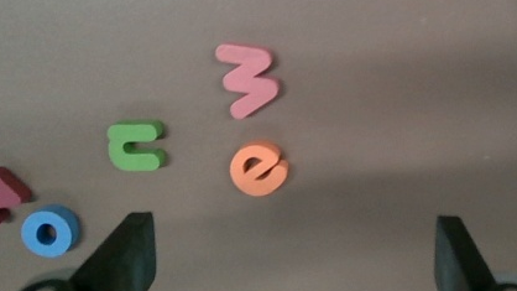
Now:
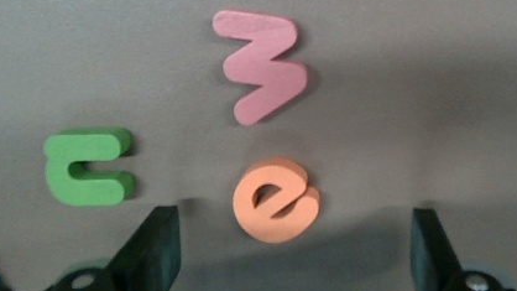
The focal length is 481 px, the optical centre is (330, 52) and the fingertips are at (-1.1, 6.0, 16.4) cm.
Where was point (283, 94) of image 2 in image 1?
[263, 99]
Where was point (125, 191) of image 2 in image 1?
[159, 161]
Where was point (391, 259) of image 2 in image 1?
[337, 208]
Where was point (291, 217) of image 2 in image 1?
[268, 179]
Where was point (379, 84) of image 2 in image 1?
[326, 91]
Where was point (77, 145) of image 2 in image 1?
[128, 131]
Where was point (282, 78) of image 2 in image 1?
[262, 88]
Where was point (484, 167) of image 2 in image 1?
[398, 147]
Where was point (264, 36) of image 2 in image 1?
[249, 61]
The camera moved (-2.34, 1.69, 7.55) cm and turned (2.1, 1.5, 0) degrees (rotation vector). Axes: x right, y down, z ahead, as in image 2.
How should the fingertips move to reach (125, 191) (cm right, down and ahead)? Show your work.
Same point in image 1: (159, 161)
Lens distortion: small
Corrected for the turn = (159, 161) rotated by (-2.1, -1.5, 0) degrees = (143, 181)
Shift in x = 143 - 125 = 18 px
Pixels from centre = 143 - 330 = -187 px
Depth = (focal length * move right - pixels from centre * move ahead) / shift = (481 * (-2.34) - (-187) * 7.55) / 18 = (-1125.54 - (-1411.85)) / 18 = 286.31 / 18 = 15.9 cm
Right of the camera = (x - centre x) * depth / focal length = (125 - 330) * 15.9 / 481 = -6.8 cm
Down from the camera = (y - centre y) * depth / focal length = (191 - 52) * 15.9 / 481 = 4.6 cm
Offset = (right, down, depth) - fingertips = (-6.8, 4.6, 15.9) - (-1.1, 6.0, 16.4) = (-5.7, -1.4, -0.5) cm
Between the fingers? no
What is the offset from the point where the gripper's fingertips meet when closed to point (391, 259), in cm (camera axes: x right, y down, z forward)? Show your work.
Same point in image 1: (337, 208)
Lens distortion: small
Corrected for the turn = (337, 208) rotated by (-2.1, -1.5, 0) degrees = (324, 228)
Shift in x = 324 - 391 = -67 px
Pixels from centre = 324 - 330 = -6 px
Depth = (focal length * move right - pixels from centre * move ahead) / shift = (481 * (-2.34) - (-6) * 7.55) / (-67) = (-1125.54 - (-45.3)) / (-67) = -1080.24 / (-67) = 16.1 cm
Right of the camera = (x - centre x) * depth / focal length = (391 - 330) * 16.1 / 481 = 2.0 cm
Down from the camera = (y - centre y) * depth / focal length = (259 - 52) * 16.1 / 481 = 6.9 cm
Offset = (right, down, depth) - fingertips = (2.0, 6.9, 16.1) - (-1.1, 6.0, 16.4) = (3.1, 0.9, -0.3) cm
Between the fingers? maybe
